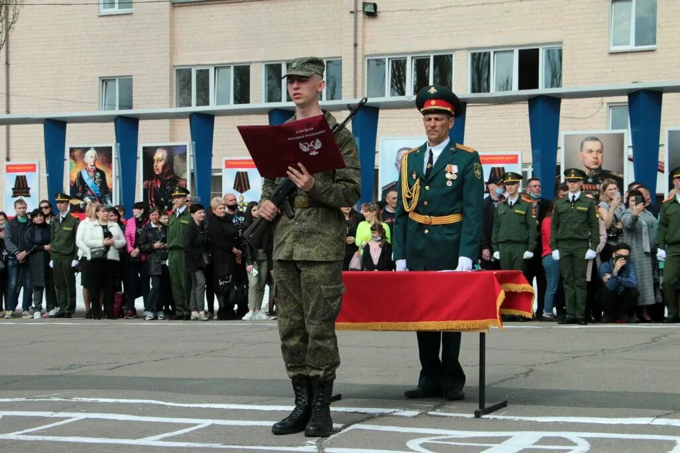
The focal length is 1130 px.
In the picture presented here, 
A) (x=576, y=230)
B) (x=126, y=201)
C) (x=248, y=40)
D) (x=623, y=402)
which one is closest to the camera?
(x=623, y=402)

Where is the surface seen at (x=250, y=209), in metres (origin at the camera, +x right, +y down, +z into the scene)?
(-1.30, -0.25, 16.41)

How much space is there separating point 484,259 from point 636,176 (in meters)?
2.58

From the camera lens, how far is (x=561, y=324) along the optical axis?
49.8ft

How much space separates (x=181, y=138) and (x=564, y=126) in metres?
10.5

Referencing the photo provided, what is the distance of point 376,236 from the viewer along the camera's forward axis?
16.3m

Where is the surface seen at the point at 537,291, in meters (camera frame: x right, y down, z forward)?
(2.95, 0.97, 16.91)

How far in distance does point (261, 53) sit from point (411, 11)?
4333 millimetres

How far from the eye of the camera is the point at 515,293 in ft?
25.6

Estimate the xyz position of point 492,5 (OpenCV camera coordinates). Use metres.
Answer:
(3.75, -5.45, 27.83)

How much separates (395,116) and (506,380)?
20327 millimetres

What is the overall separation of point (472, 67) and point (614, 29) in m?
3.63

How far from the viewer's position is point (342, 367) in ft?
33.7

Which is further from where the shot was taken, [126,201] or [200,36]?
[200,36]

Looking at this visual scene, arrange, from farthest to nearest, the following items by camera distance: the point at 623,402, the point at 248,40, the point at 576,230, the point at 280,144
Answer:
1. the point at 248,40
2. the point at 576,230
3. the point at 623,402
4. the point at 280,144

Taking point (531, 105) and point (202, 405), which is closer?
point (202, 405)

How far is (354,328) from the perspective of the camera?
757 cm

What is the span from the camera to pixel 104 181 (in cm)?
2180

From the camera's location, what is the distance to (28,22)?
3269 cm

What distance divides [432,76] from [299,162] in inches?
895

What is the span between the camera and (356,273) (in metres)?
7.58

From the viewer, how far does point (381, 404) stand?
309 inches

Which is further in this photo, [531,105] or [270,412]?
[531,105]
